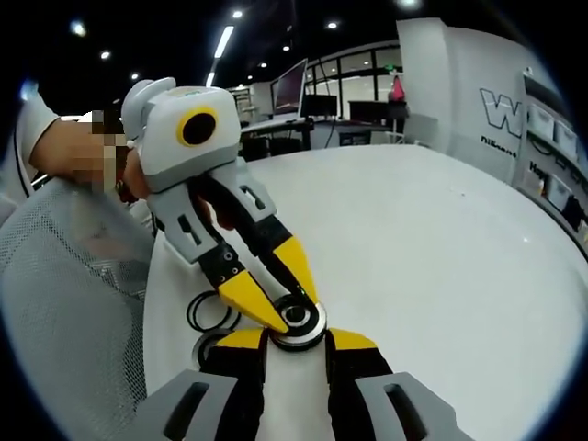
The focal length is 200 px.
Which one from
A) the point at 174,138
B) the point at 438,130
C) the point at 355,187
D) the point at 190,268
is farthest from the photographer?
the point at 438,130

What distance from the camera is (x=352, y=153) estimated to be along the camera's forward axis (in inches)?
22.35

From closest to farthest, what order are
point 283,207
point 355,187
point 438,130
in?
point 283,207
point 355,187
point 438,130

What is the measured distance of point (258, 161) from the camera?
55.0 centimetres

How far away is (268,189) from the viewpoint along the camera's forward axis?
0.353 metres

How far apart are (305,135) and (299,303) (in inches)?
29.70

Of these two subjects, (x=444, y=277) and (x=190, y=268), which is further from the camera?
(x=190, y=268)

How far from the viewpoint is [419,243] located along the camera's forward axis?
0.201m

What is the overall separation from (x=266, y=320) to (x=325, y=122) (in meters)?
2.368

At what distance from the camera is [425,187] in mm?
340

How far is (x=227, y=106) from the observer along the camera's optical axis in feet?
0.309

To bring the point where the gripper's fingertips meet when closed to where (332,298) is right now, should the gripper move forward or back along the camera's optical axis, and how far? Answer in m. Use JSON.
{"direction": "forward", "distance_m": 0.031}

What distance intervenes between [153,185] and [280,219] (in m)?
0.185

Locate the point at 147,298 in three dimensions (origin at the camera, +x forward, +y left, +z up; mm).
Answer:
(156, 161, -70)

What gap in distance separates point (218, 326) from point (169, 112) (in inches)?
5.99

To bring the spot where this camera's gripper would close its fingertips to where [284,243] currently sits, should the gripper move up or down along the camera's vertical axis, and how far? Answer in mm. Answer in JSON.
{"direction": "up", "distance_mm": 54}

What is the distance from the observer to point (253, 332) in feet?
0.324

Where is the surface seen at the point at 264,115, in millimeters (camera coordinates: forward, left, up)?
(4238, 819, 2989)

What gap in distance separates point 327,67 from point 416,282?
186.98 inches

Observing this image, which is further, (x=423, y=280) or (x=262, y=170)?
(x=262, y=170)

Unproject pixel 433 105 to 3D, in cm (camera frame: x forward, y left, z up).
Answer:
(140.5, -152.6, 142.9)

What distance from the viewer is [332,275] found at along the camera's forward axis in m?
0.177

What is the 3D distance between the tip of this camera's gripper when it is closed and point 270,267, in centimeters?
4.5

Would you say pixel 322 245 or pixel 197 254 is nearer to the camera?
pixel 197 254

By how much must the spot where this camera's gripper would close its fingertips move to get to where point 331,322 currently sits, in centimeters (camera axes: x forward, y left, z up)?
(1.2, -2.3, -0.7)

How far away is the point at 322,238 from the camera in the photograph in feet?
0.734

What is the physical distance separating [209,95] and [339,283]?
17.4 centimetres
